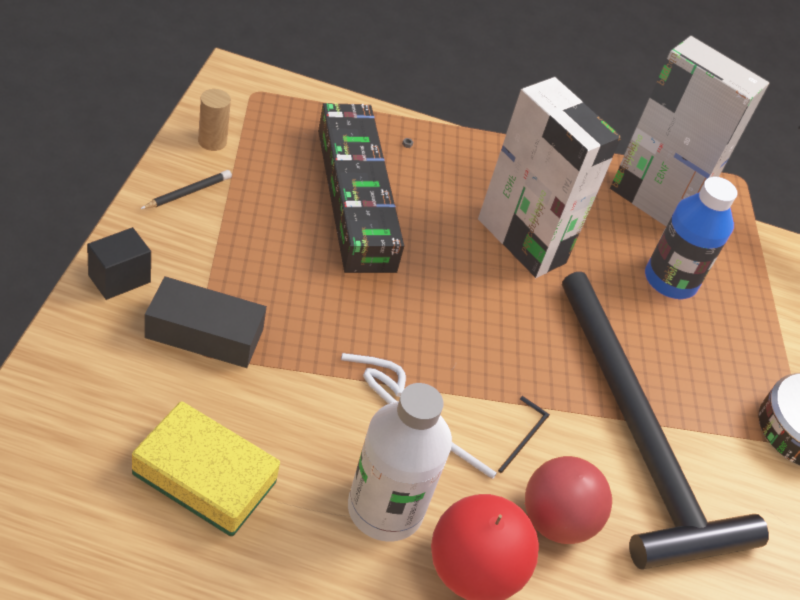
Camera distance of the box at column 359, row 189? In centimeters, please. Answer in a sentence. -> The estimated depth of the box at column 359, row 189 from the camera is 103.4 cm.
From where the camera stands, is the spot at column 348, row 153 or the hammer at column 657, row 454 closer? Answer in a sentence. -> The nearer to the camera, of the spot at column 348, row 153 and the hammer at column 657, row 454, is the hammer at column 657, row 454.
The block at column 204, row 322 and the spot at column 658, row 124: which of them is farther from the lens? Answer in a sentence. -> Of the block at column 204, row 322 and the spot at column 658, row 124, the one with the larger depth is the spot at column 658, row 124.
Could you estimate how far the spot at column 754, row 203 is from the camera? In centimeters, please. Answer in a sentence. -> Seen from the camera, the spot at column 754, row 203 lies at a depth of 228.6 cm.
Depth estimate for the spot at column 371, row 123, please. In centimeters, please. Answer in a sentence. -> As far as I can tell, the spot at column 371, row 123 is 109.8 cm from the camera.
How much distance separates the camera from the spot at column 540, row 178? In centimeters, please. Answer in a sentence. -> The z-distance from the camera to the spot at column 540, row 178 is 99.5 cm.
Guess how far the spot at column 666, row 235 is from the lens. In centimeters, please. Answer in a sentence. -> The camera's distance to the spot at column 666, row 235 comes out to 104.1 cm.
